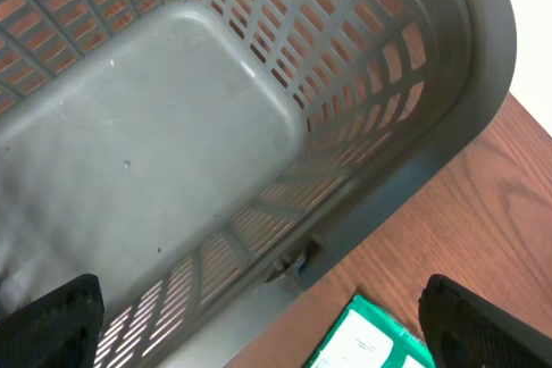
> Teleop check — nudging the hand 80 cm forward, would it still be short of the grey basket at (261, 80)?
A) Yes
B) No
B)
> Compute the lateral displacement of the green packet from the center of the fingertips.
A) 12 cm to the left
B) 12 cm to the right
B)
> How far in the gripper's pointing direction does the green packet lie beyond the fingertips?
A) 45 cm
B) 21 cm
B)
